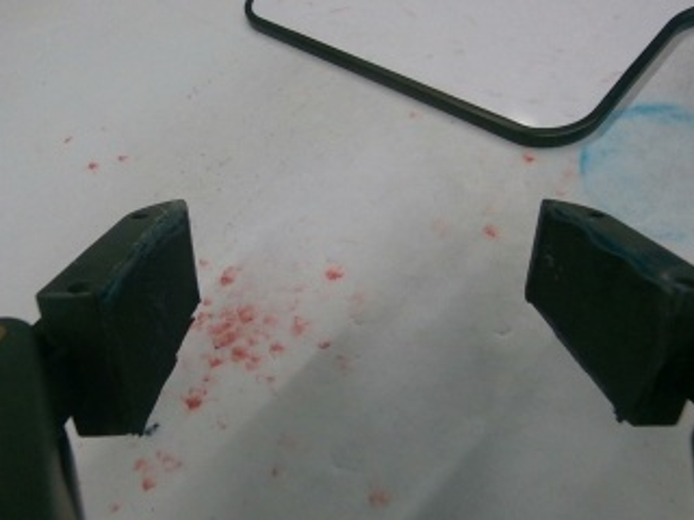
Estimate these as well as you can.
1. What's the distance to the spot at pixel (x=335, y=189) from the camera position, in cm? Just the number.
15.1
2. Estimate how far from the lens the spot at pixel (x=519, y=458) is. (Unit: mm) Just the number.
104
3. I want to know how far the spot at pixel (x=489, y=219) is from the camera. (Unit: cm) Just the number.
13.5
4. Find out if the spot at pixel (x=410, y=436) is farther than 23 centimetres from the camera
No.
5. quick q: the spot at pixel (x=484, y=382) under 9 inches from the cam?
Yes.
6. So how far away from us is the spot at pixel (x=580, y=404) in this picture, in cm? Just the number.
10.7
